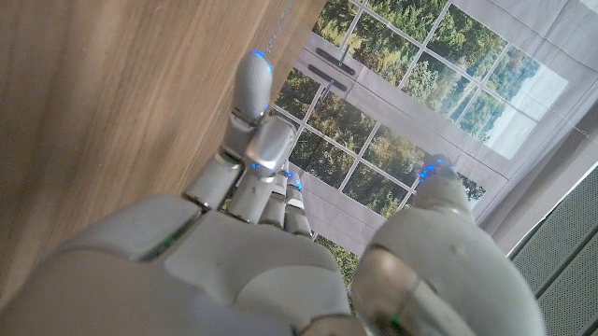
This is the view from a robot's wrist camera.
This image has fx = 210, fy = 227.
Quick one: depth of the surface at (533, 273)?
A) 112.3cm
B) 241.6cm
A
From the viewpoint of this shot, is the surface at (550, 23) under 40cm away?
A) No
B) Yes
A
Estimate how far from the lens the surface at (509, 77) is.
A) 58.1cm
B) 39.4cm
A
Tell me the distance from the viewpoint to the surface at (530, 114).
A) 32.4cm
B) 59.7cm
B
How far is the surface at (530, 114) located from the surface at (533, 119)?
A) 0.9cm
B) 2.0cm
B
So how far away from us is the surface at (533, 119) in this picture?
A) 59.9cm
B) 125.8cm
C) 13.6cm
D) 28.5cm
A
